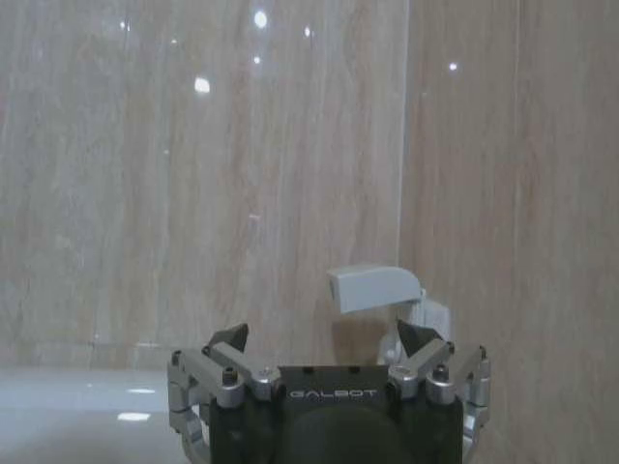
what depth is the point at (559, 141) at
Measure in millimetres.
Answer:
Roughly 303 mm from the viewpoint.
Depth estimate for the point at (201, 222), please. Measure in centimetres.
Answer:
I'd say 45.0 cm.
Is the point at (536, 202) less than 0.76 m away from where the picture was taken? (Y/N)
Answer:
Y.
